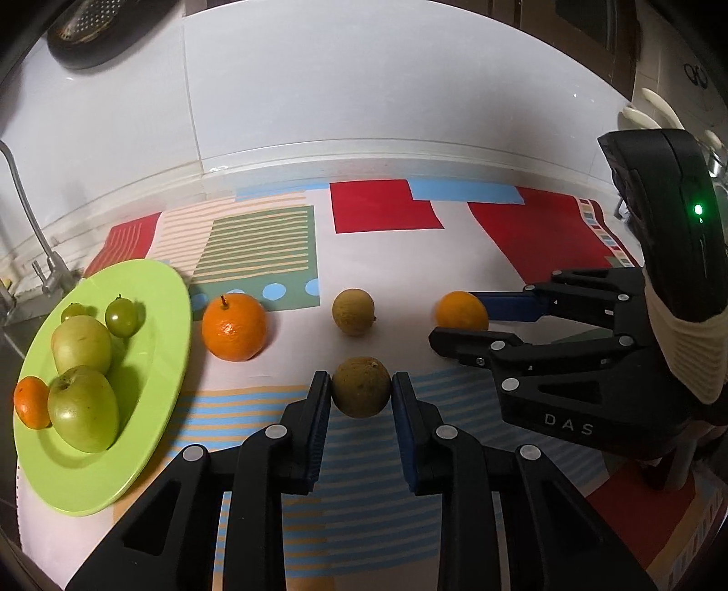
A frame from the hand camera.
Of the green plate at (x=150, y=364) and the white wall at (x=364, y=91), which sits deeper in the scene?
The white wall.

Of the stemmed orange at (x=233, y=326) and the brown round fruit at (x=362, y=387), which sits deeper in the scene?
The stemmed orange.

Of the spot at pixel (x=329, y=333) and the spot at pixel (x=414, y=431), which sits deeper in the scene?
The spot at pixel (x=329, y=333).

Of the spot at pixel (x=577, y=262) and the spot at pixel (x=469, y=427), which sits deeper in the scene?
The spot at pixel (x=577, y=262).

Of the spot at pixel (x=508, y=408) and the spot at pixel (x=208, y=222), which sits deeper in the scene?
The spot at pixel (x=208, y=222).

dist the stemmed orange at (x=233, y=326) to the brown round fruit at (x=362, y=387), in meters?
Roughly 0.077 m.

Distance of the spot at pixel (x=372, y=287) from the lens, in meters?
Roughly 0.200 m.

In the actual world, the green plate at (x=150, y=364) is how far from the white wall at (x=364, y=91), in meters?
Roughly 0.313 m.

